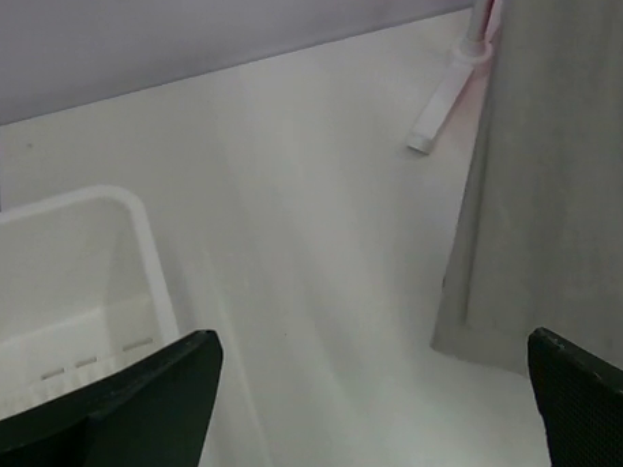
Would the gripper still be short of the white bin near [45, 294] after advancing 0.098 meters in the direction it points?
Options: No | Yes
Yes
Align with the white bin: left or right?
Options: right | left
left
